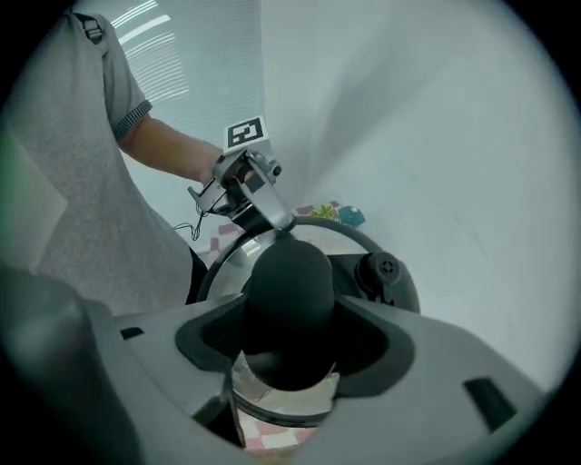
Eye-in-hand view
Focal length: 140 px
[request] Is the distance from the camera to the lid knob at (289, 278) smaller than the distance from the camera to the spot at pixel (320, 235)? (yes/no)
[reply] Yes.
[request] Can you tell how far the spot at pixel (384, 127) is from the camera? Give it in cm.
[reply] ~29.9 centimetres.
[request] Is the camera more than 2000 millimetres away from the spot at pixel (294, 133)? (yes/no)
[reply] No.
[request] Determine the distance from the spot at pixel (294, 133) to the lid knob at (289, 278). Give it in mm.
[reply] ~862 millimetres.
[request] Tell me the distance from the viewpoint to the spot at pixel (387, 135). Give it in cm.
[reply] ~30.2 centimetres.
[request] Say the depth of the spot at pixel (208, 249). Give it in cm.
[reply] ~127.5 centimetres.
